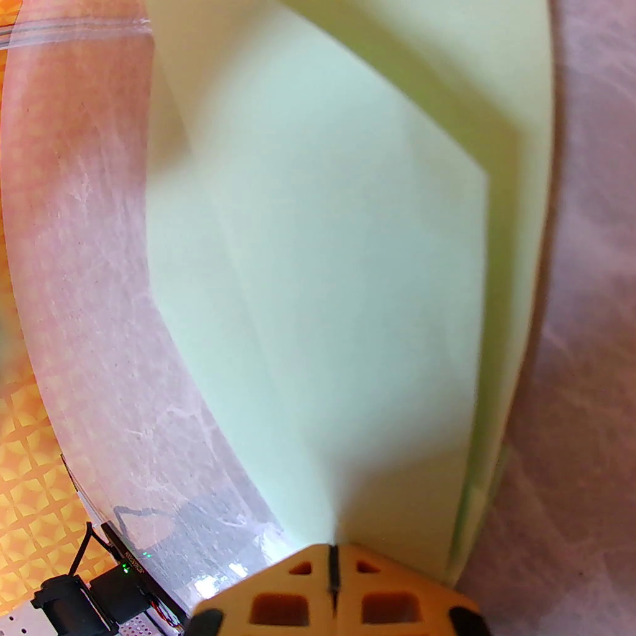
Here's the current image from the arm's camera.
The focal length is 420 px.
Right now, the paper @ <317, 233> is 7 centimeters from the gripper tips.
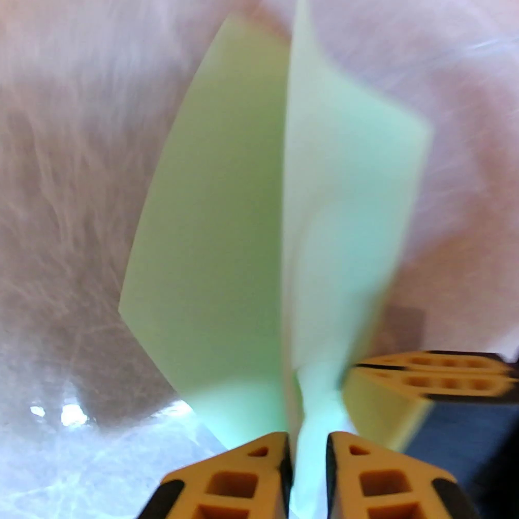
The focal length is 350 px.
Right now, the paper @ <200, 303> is 4 centimeters from the gripper tips.
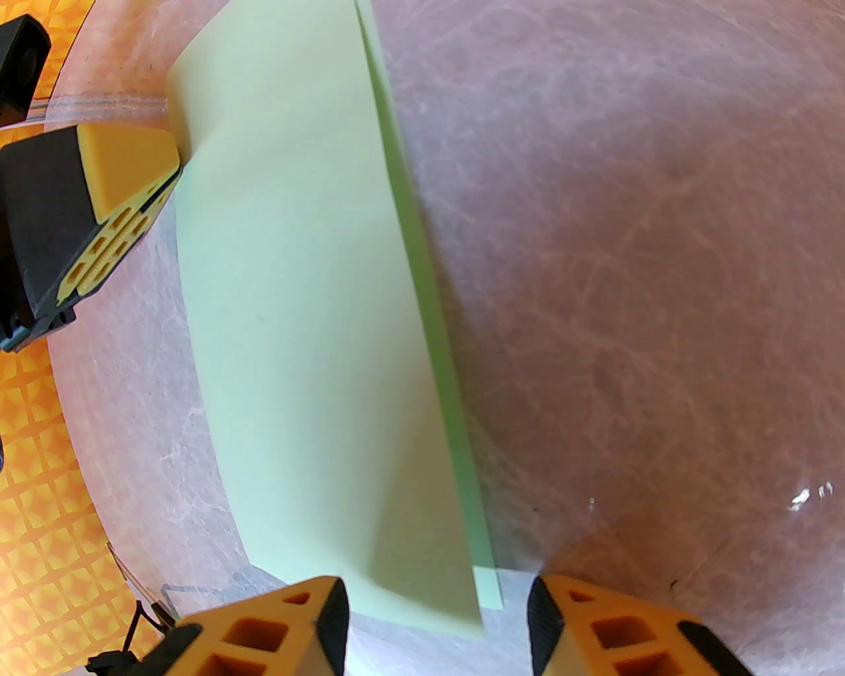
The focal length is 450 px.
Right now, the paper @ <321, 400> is 5 centimeters from the gripper tips.
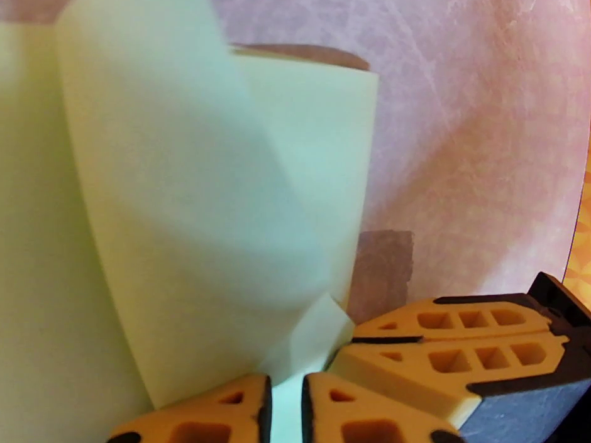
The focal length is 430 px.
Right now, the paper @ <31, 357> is 5 centimeters from the gripper tips.
